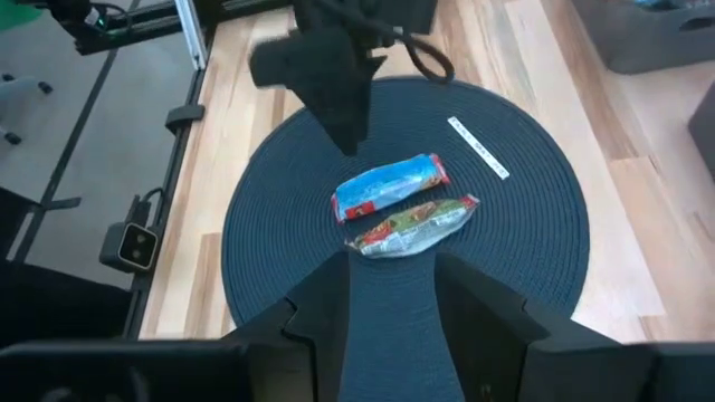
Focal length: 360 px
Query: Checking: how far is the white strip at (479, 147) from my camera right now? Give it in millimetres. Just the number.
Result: 392
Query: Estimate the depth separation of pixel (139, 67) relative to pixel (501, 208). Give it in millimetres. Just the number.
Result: 1773
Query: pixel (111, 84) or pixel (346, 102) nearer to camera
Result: pixel (346, 102)
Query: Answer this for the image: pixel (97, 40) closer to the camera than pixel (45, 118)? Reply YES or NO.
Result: YES
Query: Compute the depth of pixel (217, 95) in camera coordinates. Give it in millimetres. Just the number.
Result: 536
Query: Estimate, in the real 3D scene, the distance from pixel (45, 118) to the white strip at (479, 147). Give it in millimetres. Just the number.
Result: 2631
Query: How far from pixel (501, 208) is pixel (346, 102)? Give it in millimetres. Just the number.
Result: 185
